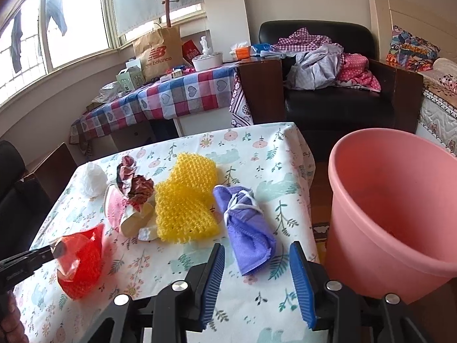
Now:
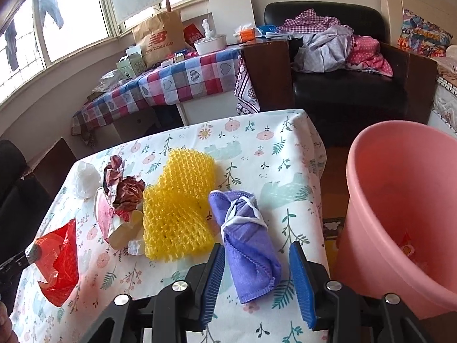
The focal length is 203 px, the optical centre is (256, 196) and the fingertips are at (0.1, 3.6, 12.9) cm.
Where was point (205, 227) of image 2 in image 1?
[210, 215]
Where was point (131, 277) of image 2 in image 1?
[140, 262]
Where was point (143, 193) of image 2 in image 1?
[155, 187]
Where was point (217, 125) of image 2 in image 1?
[217, 135]
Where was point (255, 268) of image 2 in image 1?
[254, 244]
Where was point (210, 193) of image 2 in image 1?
[214, 187]
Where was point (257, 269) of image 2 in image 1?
[256, 244]
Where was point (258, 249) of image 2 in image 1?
[256, 227]
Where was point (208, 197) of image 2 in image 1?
[213, 191]
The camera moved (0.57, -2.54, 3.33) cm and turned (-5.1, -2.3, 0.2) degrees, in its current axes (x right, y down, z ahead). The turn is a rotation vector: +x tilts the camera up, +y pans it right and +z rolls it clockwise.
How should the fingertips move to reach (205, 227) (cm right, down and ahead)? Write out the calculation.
Match in image 1: (210, 215)
Lens distortion: small
Without the rotation = (210, 215) rotated by (5.1, 2.3, -0.2) degrees = (219, 197)
Disparity in y = 197 - 227 = -30 px
Pixels from centre = 197 - 196 = 1 px
Depth = (focal length · move down - pixels from centre · move ahead) / disparity = (203 · (-2.54) - 1 · 3.33) / (-30) = (-515.62 - 3.33) / (-30) = -518.95 / (-30) = 17.3 cm
Right of the camera ≈ -4.5 cm
Down from the camera ≈ 2.8 cm
From the fingertips = (right, down, depth) - fingertips = (-4.5, 2.8, 17.3) - (0.1, 3.6, 12.9) = (-4.6, -0.8, 4.4) cm
Between the fingers? no
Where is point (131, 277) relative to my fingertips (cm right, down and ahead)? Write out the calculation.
Match in image 1: (140, 262)
Lens distortion: too large to triangulate
Estimated depth ≈ 15.9 cm
Right of the camera ≈ -12.2 cm
Down from the camera ≈ 7.9 cm
From the fingertips = (right, down, depth) - fingertips = (-12.2, 7.9, 15.9) - (0.1, 3.6, 12.9) = (-12.3, 4.3, 3.0) cm
Between the fingers? no
